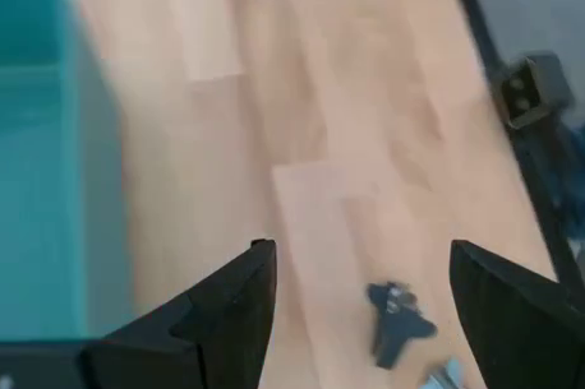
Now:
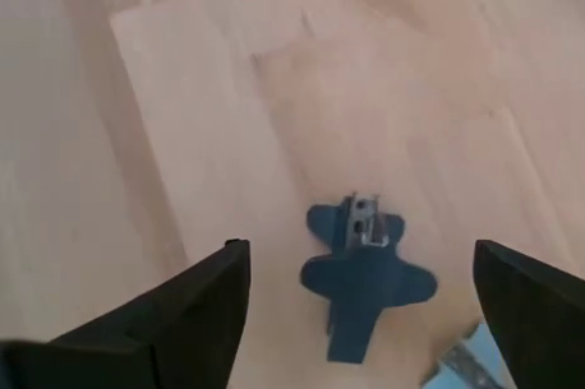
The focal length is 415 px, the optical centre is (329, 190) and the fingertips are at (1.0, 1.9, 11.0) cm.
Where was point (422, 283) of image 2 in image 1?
[432, 330]
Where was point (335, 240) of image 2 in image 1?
[382, 304]
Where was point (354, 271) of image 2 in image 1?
[392, 319]
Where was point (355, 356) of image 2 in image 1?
[388, 365]
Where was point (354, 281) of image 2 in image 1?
[391, 325]
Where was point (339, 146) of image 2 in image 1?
[386, 254]
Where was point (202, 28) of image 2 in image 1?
[321, 181]
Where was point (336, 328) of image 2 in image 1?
[382, 348]
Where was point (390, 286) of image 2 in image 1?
[410, 329]
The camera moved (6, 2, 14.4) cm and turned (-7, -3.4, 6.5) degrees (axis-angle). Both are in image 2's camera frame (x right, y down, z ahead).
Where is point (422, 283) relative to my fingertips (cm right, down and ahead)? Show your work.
Same point in image 1: (432, 330)
Lens distortion: small
Corrected for the turn = (432, 330) rotated by (7, 3.4, -6.5) degrees = (467, 264)
Shift in x = 467 - 422 = 45 px
Pixels from centre = 467 - 329 = 138 px
Depth = (focal length * move right - pixels from centre * move ahead) / shift = (415 * 6 - 138 * 14.4) / 45 = (2490 - 1987.2) / 45 = 502.8 / 45 = 11.2 cm
Right of the camera = (x - centre x) * depth / focal length = (422 - 329) * 11.2 / 415 = 2.5 cm
Down from the camera = (y - centre y) * depth / focal length = (283 - 190) * 11.2 / 415 = 2.5 cm
Offset = (right, down, depth) - fingertips = (2.5, 2.5, 11.2) - (1.0, 1.9, 11.0) = (1.5, 0.6, 0.2) cm
Between the fingers? yes
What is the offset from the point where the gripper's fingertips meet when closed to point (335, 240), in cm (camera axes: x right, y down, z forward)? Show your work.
Same point in image 1: (382, 304)
Lens distortion: small
Corrected for the turn = (382, 304) rotated by (7, 3.4, -6.5) degrees = (415, 244)
Shift in x = 415 - 335 = 80 px
Pixels from centre = 415 - 329 = 86 px
Depth = (focal length * move right - pixels from centre * move ahead) / shift = (415 * 6 - 86 * 14.4) / 80 = (2490 - 1238.4) / 80 = 1251.6 / 80 = 15.6 cm
Right of the camera = (x - centre x) * depth / focal length = (335 - 329) * 15.6 / 415 = 0.2 cm
Down from the camera = (y - centre y) * depth / focal length = (240 - 190) * 15.6 / 415 = 1.9 cm
Offset = (right, down, depth) - fingertips = (0.2, 1.9, 15.6) - (1.0, 1.9, 11.0) = (-0.8, 0.0, 4.6) cm
Between the fingers? no
